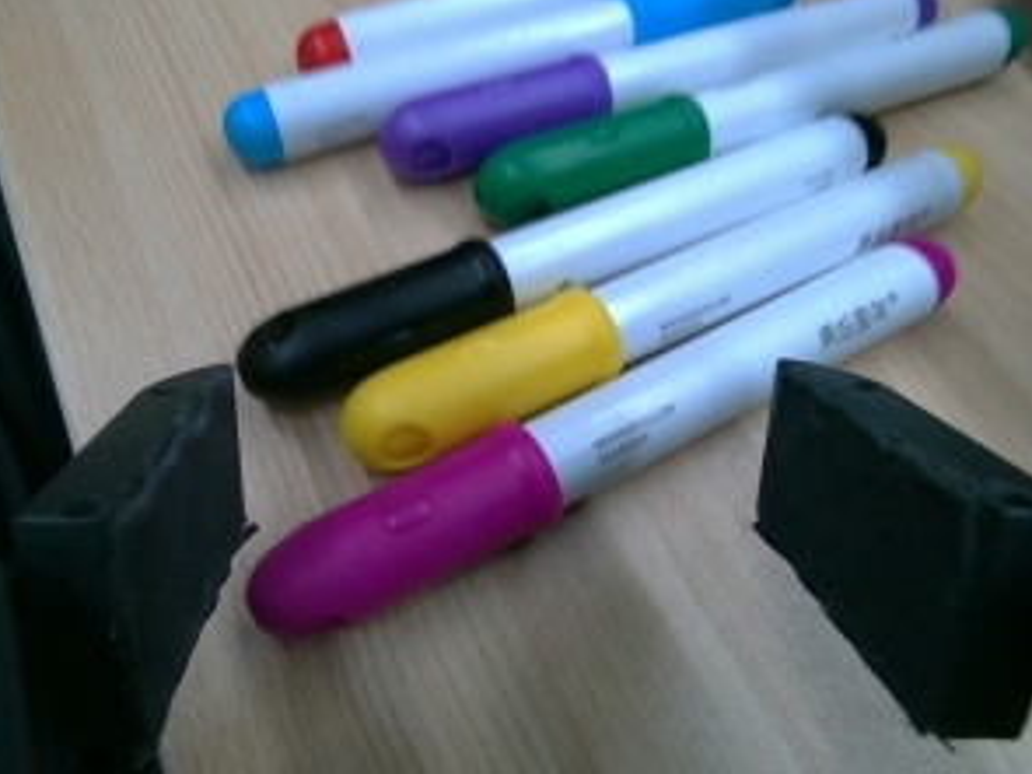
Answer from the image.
1. Give your best guess for how wide the yellow marker near (648, 306) is.
A. 2.5 centimeters
B. 1.4 centimeters
B.
2. Please tell me the depth of the yellow marker near (648, 306) as seen from the camera.
A. 31.2 centimeters
B. 12.9 centimeters
C. 20.0 centimeters
B.
3. Could you work out the distance between the yellow marker near (648, 306) and the magenta marker near (589, 443)?
A. 1.4 centimeters
B. 2.8 centimeters
B.
